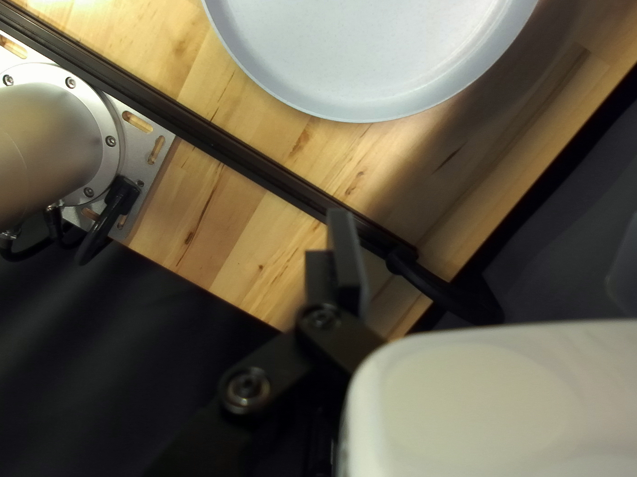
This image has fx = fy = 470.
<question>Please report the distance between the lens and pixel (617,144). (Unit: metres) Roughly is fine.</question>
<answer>I'd estimate 0.38 metres.</answer>
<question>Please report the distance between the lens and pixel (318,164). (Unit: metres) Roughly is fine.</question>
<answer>I'd estimate 0.41 metres.</answer>
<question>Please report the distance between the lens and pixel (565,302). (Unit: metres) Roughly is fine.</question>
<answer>I'd estimate 0.39 metres.</answer>
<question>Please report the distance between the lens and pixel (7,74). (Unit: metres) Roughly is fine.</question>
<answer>I'd estimate 0.38 metres.</answer>
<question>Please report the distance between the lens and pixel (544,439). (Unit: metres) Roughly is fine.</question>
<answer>I'd estimate 0.06 metres.</answer>
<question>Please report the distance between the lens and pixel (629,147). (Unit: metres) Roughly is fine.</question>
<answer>I'd estimate 0.38 metres.</answer>
